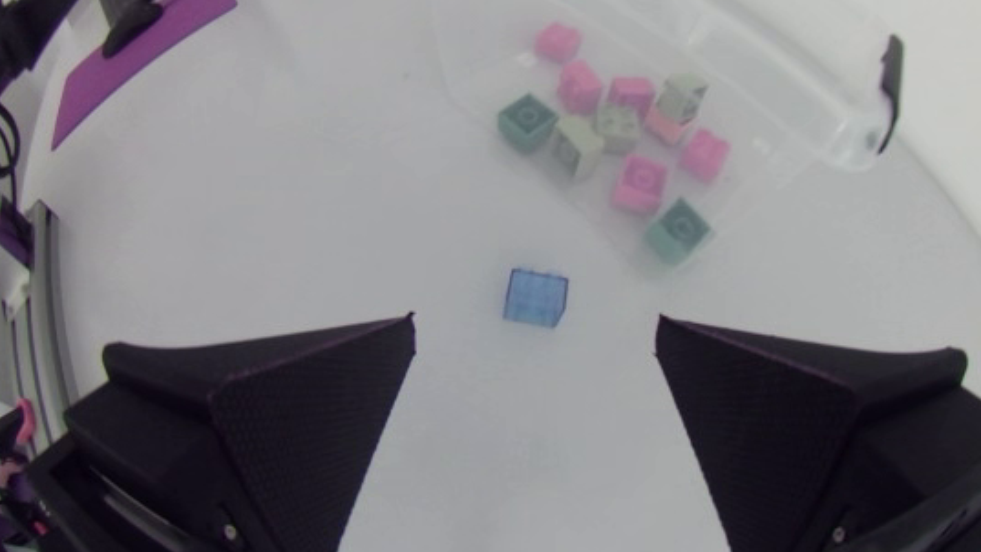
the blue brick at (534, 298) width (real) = 3.1 cm
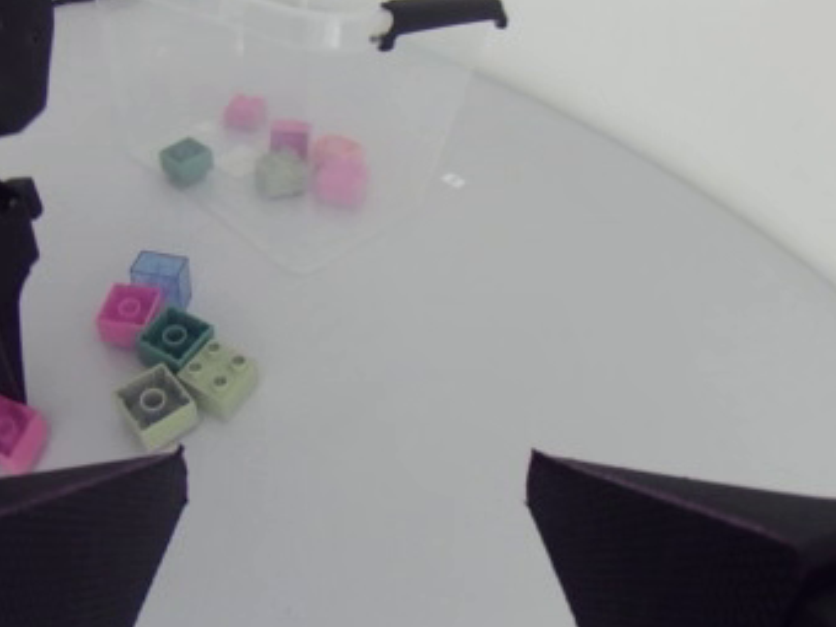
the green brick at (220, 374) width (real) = 3.5 cm
